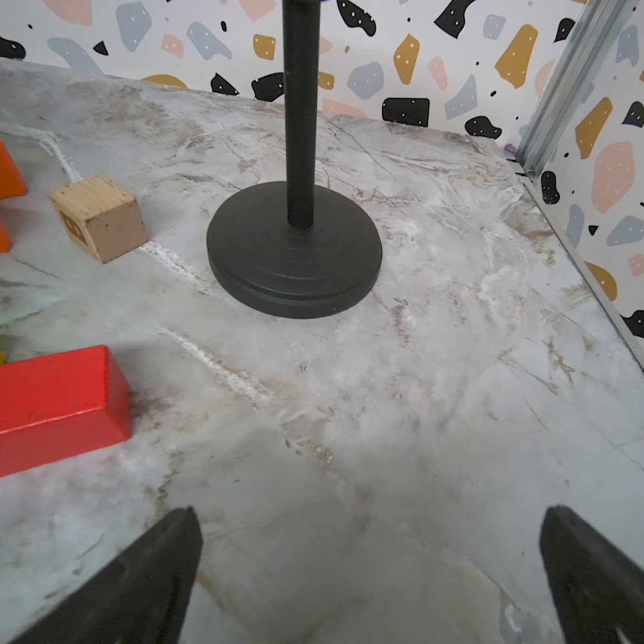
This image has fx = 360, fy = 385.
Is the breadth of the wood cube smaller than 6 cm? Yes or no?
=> Yes
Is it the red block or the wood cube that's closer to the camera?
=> The red block
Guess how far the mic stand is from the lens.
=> 21.3 cm
